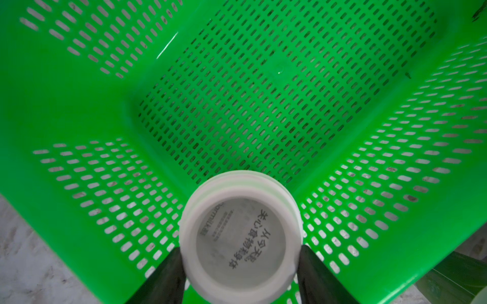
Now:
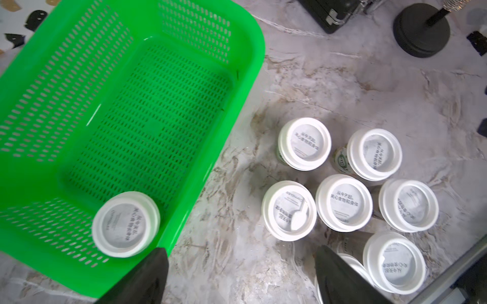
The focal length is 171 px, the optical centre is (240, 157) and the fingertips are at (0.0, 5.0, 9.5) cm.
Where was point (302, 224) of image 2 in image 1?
out of view
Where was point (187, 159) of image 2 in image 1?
[316, 144]
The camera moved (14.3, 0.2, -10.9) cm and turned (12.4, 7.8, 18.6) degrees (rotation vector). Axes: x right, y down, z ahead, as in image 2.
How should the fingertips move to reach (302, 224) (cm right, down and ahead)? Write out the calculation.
Same point in image 1: out of view, so can't triangulate
Depth ~ 21.9 cm
Right of the camera ~ 8.0 cm
Down from the camera ~ 8.0 cm
Offset = (right, down, depth) - fingertips = (8.0, 8.0, 21.9) - (0.0, 5.0, 9.5) = (8.0, 3.0, 12.4) cm
Between the fingers? no
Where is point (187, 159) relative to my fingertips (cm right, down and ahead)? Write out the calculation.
Same point in image 1: (316, 144)
Lens distortion: small
Without the rotation = (316, 144) rotated by (-12.4, -7.8, -18.6) degrees = (288, 162)
Disparity in x = 288 - 187 = 101 px
Pixels from centre = 288 - 240 = 48 px
Depth = (focal length * move right - pixels from centre * move ahead) / disparity = (171 * 14.3 - 48 * (-10.9)) / 101 = (2445.3 - (-523.2)) / 101 = 2968.5 / 101 = 29.4 cm
Right of the camera = (x - centre x) * depth / focal length = (187 - 240) * 29.4 / 171 = -9.1 cm
Down from the camera = (y - centre y) * depth / focal length = (159 - 157) * 29.4 / 171 = 0.3 cm
Offset = (right, down, depth) - fingertips = (-9.1, 0.3, 29.4) - (0.0, 5.0, 9.5) = (-9.1, -4.7, 19.9) cm
Between the fingers? no
